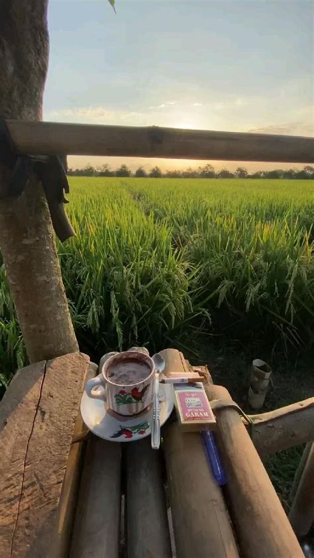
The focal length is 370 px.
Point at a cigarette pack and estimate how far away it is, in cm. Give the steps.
Location: (193, 408)
Endpoints: (183, 385), (203, 429)
Span in the image = √((203 − 183)² + (429 − 385)²) = 48 px
True span ≈ 7.4 cm
Depth = focal length × true span ÷ span in the image = 370 × 7.4 ÷ 48 = 57.0 cm
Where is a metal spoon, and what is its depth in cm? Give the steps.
Location: (156, 401)
Endpoints: (155, 448), (158, 353)
Span in the image = √((158 − 155)² + (448 − 353)²) = 95 px
True span ≈ 14.5 cm
Depth = focal length × true span ÷ span in the image = 370 × 14.5 ÷ 95 = 56.5 cm
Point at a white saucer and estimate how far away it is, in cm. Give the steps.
Location: (122, 423)
Endpoints: (85, 423), (171, 410)
Span in the image = √((171 − 85)² + (423 − 410)²) = 87 px
True span ≈ 13.3 cm
Depth = focal length × true span ÷ span in the image = 370 × 13.3 ÷ 87 = 56.6 cm
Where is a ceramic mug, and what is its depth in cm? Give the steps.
Location: (124, 391)
Endpoints: (89, 396), (154, 374)
Span in the image = √((154 − 89)² + (396 − 374)²) = 69 px
True span ≈ 10.4 cm
Depth = focal length × true span ÷ span in the image = 370 × 10.4 ÷ 69 = 55.8 cm
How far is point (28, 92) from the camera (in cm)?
56.2
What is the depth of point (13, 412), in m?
0.56
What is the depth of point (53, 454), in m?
0.50
